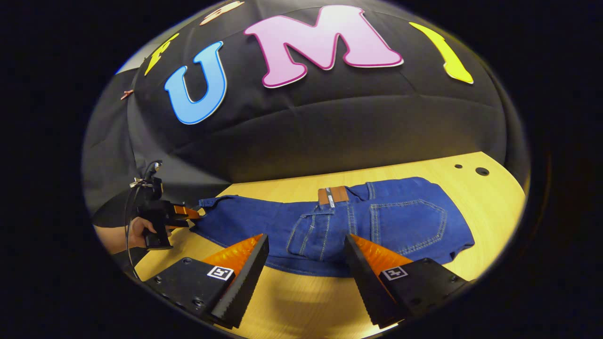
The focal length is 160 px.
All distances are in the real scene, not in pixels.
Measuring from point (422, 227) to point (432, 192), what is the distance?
0.114 metres

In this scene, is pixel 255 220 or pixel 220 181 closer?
pixel 255 220

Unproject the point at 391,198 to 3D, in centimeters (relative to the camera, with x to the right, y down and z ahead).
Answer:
(17.1, 5.6, 25.0)

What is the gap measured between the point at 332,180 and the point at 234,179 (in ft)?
1.381

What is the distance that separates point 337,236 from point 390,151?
321mm

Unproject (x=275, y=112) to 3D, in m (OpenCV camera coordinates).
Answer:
(-0.074, -0.189, 0.379)

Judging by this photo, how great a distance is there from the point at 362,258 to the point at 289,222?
244 millimetres

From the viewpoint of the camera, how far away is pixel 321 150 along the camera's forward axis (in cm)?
43.6

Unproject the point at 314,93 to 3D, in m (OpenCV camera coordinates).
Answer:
(0.030, -0.224, 0.329)

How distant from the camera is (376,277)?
0.209 feet

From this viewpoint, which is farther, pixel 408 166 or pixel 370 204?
pixel 408 166

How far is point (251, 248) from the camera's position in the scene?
0.112 metres

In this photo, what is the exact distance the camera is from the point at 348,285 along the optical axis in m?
0.152

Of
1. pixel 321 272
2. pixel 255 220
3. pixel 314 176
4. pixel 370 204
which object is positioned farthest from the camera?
pixel 314 176

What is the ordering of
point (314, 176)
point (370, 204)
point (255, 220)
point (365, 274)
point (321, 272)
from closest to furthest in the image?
point (365, 274), point (321, 272), point (370, 204), point (255, 220), point (314, 176)

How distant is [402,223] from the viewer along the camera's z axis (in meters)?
0.190

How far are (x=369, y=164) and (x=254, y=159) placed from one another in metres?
0.384

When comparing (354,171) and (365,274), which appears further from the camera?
(354,171)

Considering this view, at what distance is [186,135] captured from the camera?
47.7 centimetres

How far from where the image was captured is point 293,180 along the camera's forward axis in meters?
0.525

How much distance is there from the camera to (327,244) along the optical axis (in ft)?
0.697

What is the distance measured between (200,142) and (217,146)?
3.59 inches

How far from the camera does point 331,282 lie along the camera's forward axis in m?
0.166
